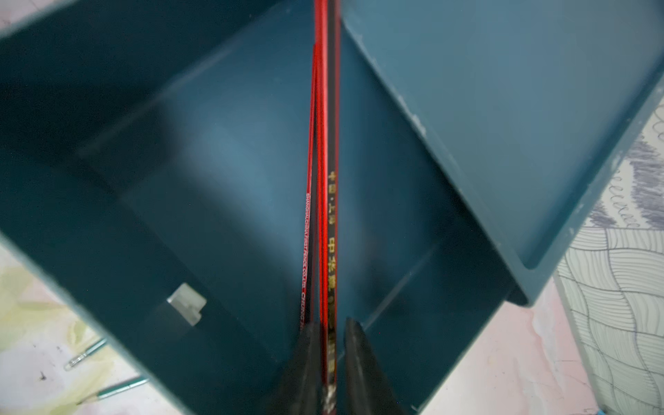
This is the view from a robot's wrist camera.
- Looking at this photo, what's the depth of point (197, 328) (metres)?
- 0.097 metres
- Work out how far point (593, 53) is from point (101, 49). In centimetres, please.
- 22.2 centimetres
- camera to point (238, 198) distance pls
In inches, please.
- 5.3 inches
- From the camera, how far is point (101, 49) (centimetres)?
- 8.8 centimetres
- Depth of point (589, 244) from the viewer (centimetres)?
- 39.0 centimetres
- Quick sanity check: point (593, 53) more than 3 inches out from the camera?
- yep
